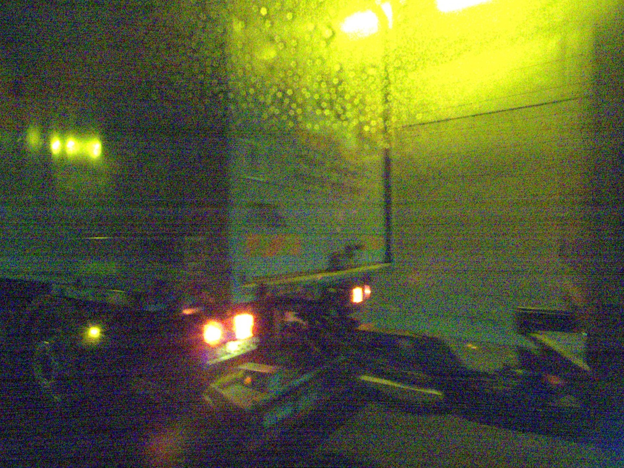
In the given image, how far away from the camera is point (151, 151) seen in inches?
92.8

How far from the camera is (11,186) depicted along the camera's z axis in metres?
3.39

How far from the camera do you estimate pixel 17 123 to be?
3.35 m

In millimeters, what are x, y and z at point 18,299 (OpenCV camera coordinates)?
(-2939, 630, 3781)

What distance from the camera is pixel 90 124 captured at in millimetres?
2714

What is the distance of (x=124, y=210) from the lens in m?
2.51

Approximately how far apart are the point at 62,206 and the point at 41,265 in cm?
56

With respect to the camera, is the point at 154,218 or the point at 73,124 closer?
the point at 154,218

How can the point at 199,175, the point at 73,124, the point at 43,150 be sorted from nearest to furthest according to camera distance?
the point at 199,175
the point at 73,124
the point at 43,150

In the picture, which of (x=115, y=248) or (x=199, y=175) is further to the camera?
(x=115, y=248)

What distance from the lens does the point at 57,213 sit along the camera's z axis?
9.70 ft

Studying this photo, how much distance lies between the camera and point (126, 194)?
2.51 metres

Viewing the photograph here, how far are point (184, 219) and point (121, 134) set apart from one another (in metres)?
0.82

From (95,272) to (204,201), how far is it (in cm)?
115

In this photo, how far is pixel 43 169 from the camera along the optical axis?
3.10m

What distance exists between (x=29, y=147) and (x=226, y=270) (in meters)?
2.45

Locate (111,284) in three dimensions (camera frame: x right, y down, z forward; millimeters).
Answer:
(-1400, 343, 2648)

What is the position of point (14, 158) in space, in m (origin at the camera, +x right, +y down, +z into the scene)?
(-2.63, -0.64, 3.35)

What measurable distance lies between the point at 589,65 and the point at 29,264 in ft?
12.8

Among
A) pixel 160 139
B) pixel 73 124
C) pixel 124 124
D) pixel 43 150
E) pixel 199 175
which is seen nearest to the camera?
pixel 199 175

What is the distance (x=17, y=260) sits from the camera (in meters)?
3.31

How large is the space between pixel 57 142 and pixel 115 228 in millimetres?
991

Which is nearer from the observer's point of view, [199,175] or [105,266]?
[199,175]
